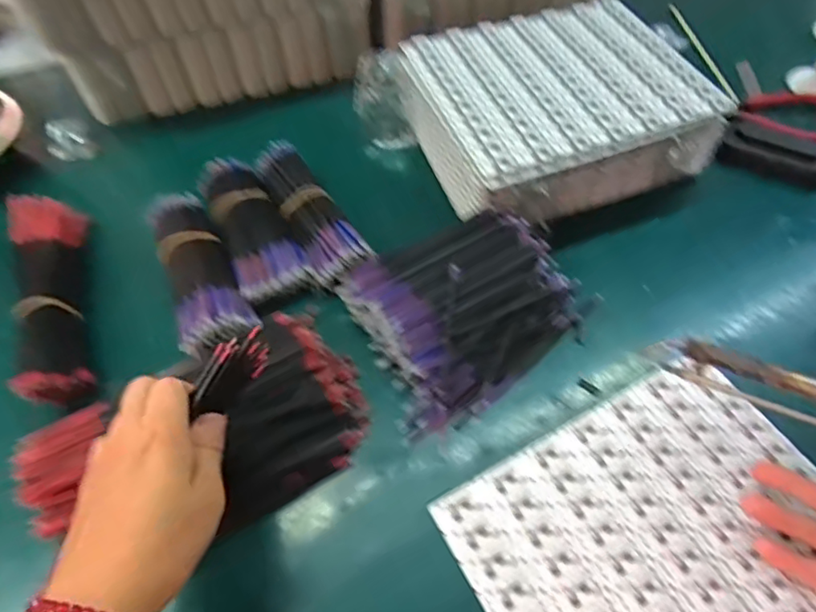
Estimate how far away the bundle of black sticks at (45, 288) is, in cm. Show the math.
Edges: (49, 197), (53, 404)
Real size ≈ 16.1 cm
Size in the image = √((53 - 49)² + (404 - 197)²) = 207 px
Focal length ≈ 580 px
Depth = focal length × real size / size in the image = 580 × 16.1 / 207 = 45.1 cm
